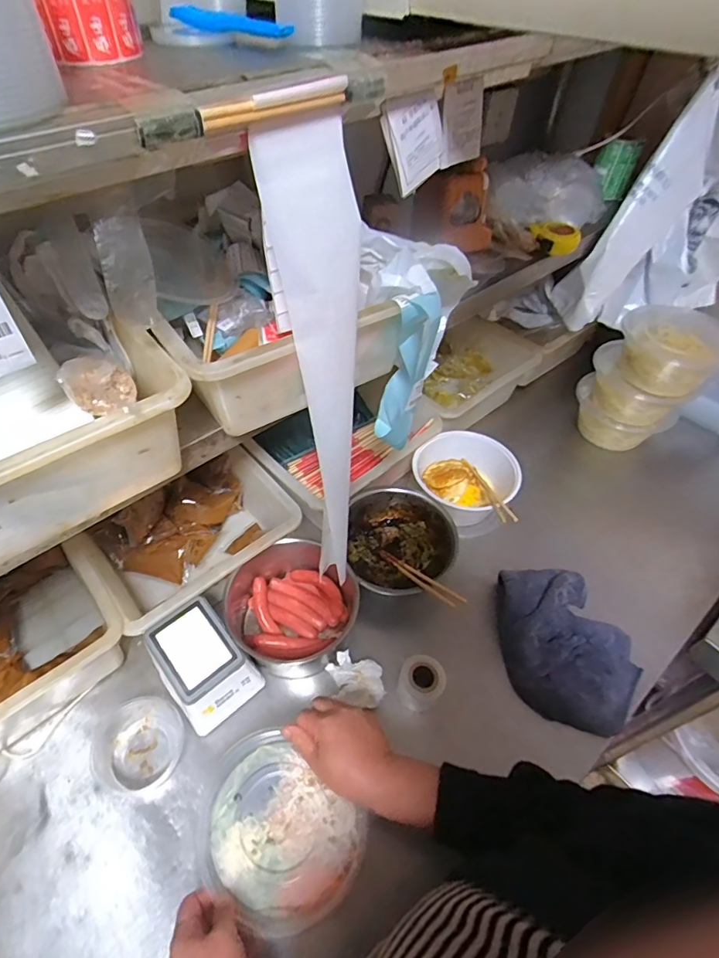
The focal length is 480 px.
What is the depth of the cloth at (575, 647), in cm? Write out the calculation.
Endpoints: (500, 572), (622, 729)
Physical size ≈ 26.8 cm
Apparent size = √((622 − 500)² + (729 − 572)²) = 199 px
Depth = focal length × physical size / apparent size = 480 × 26.8 / 199 = 64.6 cm
